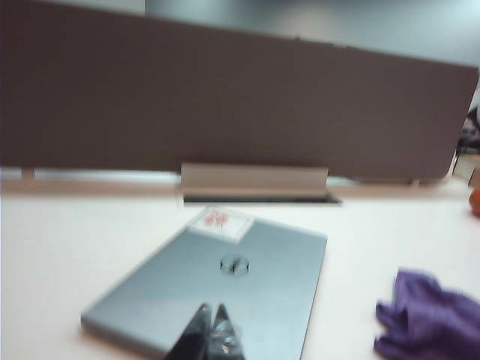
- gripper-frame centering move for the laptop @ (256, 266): 0.8 inches right; 10.3 inches down
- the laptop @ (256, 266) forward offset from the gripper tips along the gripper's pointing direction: 11.8 inches
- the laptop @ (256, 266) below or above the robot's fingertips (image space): above
